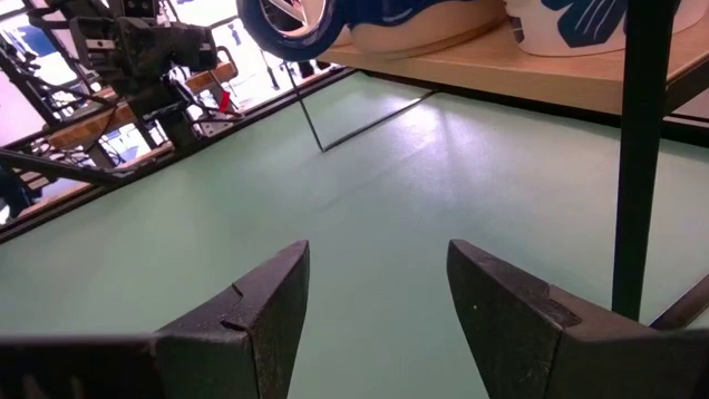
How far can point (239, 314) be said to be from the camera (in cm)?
6.2

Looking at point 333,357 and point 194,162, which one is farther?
point 194,162

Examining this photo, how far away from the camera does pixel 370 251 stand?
0.320 meters

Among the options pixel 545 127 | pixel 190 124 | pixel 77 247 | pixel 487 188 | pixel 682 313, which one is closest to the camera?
pixel 682 313

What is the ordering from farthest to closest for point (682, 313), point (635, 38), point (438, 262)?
point (438, 262) → point (682, 313) → point (635, 38)

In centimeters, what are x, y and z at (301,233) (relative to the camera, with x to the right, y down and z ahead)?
(-5.5, 3.5, 37.3)

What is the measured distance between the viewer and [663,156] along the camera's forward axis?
303mm

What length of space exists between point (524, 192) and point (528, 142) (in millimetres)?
88

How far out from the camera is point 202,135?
0.694m

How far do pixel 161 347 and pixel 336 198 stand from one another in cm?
37.3

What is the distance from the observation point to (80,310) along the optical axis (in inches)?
15.09

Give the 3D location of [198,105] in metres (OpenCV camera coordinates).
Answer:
(-0.291, -0.176, 0.673)

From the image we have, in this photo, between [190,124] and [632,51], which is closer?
[632,51]

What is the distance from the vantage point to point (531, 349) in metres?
0.068

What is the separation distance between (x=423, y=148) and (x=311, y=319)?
0.819 feet

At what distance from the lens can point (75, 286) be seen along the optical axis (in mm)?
429

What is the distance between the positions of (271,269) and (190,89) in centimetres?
66.0

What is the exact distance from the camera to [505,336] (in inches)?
3.01

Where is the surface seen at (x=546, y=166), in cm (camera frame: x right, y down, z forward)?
(18.2, -3.1, 34.0)

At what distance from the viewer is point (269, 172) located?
0.518 metres

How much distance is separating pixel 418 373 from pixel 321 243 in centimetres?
16.2

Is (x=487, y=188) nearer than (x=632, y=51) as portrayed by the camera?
No

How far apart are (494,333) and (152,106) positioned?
0.667m
